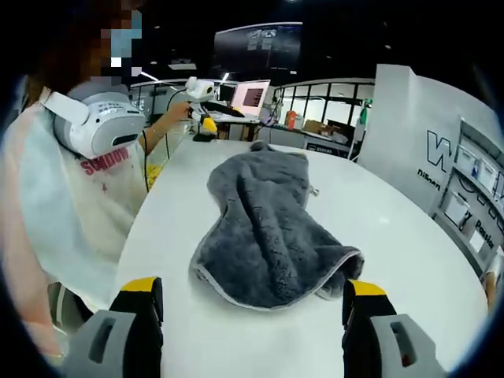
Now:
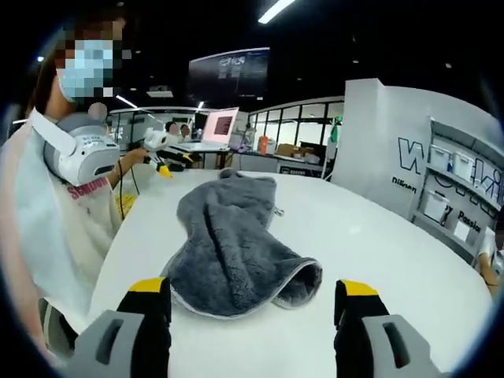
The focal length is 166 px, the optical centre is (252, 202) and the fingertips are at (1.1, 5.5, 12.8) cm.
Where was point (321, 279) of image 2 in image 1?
[361, 271]
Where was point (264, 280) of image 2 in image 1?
[306, 268]
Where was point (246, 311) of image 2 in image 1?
[288, 302]
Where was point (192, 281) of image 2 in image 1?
[229, 266]
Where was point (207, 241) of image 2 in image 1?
[245, 220]
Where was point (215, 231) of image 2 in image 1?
[253, 209]
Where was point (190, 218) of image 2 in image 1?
[224, 193]
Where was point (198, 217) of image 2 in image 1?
[232, 192]
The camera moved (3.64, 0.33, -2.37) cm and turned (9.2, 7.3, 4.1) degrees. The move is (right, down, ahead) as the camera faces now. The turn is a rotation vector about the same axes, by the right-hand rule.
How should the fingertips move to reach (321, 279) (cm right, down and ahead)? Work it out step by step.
Same point in image 1: (361, 271)
Lens distortion: too large to triangulate
Depth ≈ 20.2 cm
Right of the camera ≈ 9.8 cm
Down from the camera ≈ 11.0 cm
Offset = (right, down, depth) - fingertips = (9.8, 11.0, 20.2) - (1.1, 5.5, 12.8) = (8.7, 5.5, 7.4) cm
Would the fingertips close on that exact spot? no
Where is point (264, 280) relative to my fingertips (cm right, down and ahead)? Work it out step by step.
Same point in image 1: (306, 268)
Lens distortion: too large to triangulate
Depth ≈ 20.3 cm
Right of the camera ≈ 1.5 cm
Down from the camera ≈ 10.5 cm
Offset = (right, down, depth) - fingertips = (1.5, 10.5, 20.3) - (1.1, 5.5, 12.8) = (0.4, 5.0, 7.5) cm
Would the fingertips close on that exact spot? no
